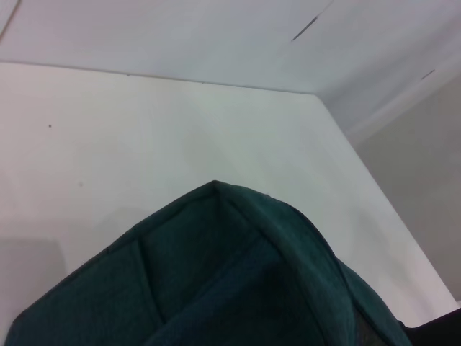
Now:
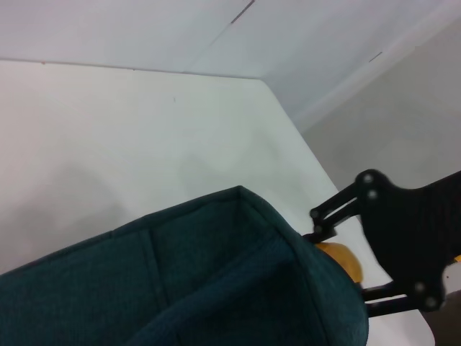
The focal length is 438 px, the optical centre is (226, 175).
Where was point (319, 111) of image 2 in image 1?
[367, 129]
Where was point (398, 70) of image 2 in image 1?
[449, 89]
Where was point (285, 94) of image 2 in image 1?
[336, 110]
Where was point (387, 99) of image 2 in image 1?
[438, 119]
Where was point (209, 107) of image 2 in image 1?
[268, 118]
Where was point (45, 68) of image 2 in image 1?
[130, 77]
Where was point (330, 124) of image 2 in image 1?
[378, 142]
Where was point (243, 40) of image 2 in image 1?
[303, 55]
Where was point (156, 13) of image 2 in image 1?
[230, 28]
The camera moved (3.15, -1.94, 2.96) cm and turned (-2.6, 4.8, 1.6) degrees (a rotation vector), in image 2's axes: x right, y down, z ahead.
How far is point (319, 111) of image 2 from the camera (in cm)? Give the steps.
In image 1: (367, 129)
Lens distortion: small
Without the rotation = (367, 129) rotated by (2.6, -4.8, -1.6) degrees = (327, 107)
Shift in x = 327 − 319 = 8 px, too small to triangulate
Depth ≈ 149.9 cm
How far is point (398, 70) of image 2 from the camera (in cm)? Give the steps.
In image 1: (449, 89)
Lens distortion: small
Without the rotation = (449, 89) rotated by (2.6, -4.8, -1.6) degrees = (404, 66)
Shift in x = 404 − 398 = 6 px, too small to triangulate
Depth ≈ 153.4 cm
